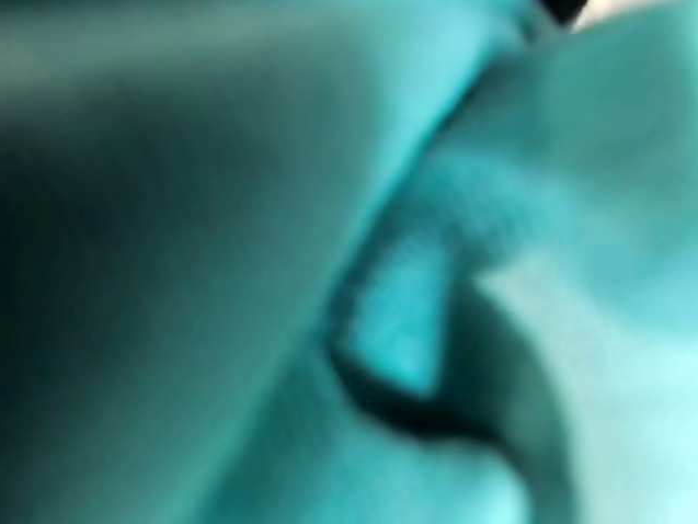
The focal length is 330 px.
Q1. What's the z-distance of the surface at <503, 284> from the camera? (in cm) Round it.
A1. 6 centimeters

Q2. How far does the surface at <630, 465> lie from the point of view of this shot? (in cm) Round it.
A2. 6 centimeters

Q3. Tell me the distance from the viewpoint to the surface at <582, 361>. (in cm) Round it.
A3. 6 centimeters

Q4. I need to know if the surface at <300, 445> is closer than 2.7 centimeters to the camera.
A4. No

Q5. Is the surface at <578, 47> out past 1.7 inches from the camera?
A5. Yes

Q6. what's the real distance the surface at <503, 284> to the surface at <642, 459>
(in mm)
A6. 46 millimeters

